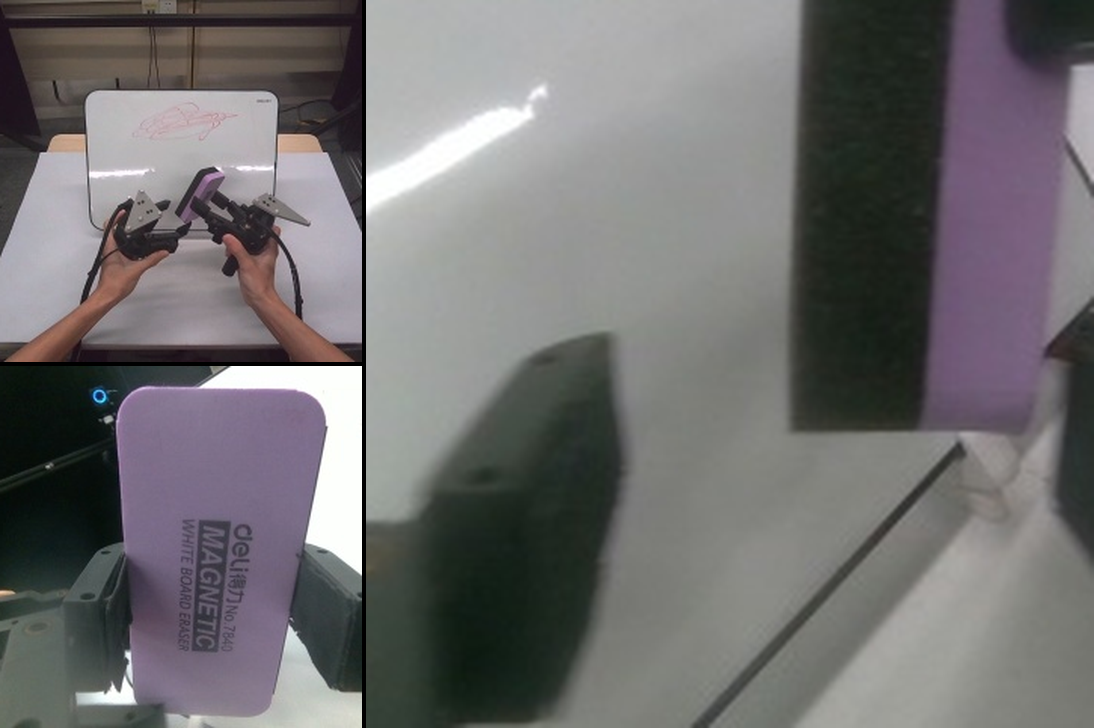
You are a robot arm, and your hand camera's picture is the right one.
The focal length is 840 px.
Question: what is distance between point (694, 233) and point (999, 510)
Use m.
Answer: roughly 0.122 m

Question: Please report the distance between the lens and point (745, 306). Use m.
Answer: roughly 0.207 m

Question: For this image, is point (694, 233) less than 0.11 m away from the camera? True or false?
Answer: false

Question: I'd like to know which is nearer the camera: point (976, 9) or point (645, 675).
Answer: point (976, 9)

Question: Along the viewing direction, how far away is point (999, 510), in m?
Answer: roughly 0.243 m

